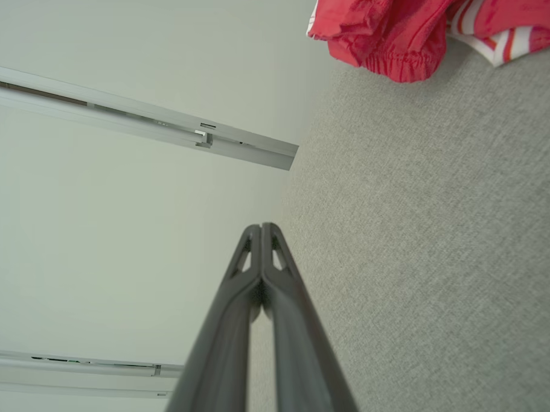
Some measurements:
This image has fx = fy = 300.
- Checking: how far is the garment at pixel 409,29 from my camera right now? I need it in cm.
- 16.3 cm
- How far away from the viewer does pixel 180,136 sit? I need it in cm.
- 70.0 cm
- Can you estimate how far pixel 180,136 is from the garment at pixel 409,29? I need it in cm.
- 62.0 cm
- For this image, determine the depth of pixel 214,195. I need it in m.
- 0.804 m
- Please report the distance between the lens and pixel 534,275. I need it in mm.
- 129 mm
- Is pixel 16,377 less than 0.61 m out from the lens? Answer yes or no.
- no
